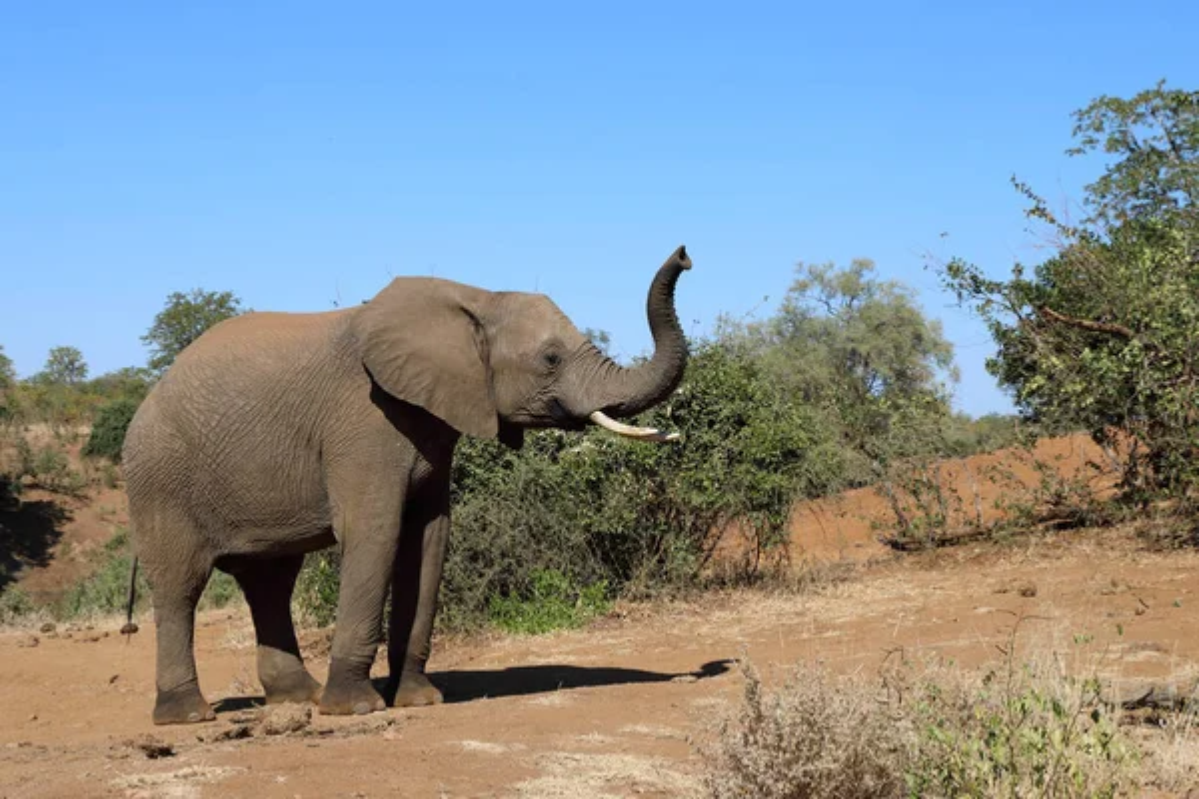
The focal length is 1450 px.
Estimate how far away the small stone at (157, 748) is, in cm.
752.0
